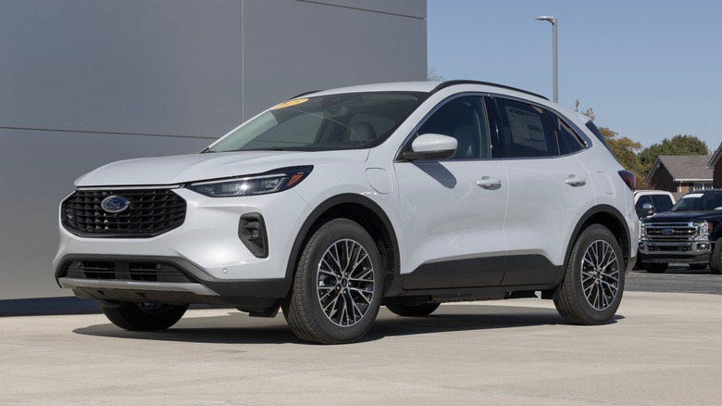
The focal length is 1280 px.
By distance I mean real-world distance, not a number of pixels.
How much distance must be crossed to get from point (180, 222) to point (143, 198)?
39 centimetres

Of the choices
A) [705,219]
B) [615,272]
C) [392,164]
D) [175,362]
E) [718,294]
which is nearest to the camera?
[175,362]

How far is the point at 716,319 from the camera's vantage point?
1212 cm

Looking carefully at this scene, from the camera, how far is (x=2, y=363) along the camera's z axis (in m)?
7.61

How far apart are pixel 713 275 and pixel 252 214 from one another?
764 inches

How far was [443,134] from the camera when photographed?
9.58 metres

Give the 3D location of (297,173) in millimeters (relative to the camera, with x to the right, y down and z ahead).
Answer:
(-421, -193, 8492)

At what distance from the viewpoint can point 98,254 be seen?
868 centimetres

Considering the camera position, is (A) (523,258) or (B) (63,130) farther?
(B) (63,130)

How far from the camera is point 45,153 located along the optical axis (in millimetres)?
12602

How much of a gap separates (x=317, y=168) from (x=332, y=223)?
39 centimetres

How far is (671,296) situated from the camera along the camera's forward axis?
55.5 feet

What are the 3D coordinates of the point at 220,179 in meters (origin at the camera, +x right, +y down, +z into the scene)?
(-0.92, -0.15, 8.38)

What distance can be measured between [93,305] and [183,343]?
4.73 m

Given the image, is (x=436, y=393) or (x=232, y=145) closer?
(x=436, y=393)

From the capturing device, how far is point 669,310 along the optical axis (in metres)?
13.5

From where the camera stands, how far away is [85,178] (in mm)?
9000

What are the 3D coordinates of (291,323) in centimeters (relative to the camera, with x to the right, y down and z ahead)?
(-47, 80, 855)

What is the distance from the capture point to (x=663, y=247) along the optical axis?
27.3 metres

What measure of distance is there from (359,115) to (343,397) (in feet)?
12.7

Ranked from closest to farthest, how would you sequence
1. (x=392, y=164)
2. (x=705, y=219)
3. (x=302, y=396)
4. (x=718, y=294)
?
(x=302, y=396)
(x=392, y=164)
(x=718, y=294)
(x=705, y=219)

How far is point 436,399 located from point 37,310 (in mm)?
7500

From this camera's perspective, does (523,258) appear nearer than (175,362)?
No
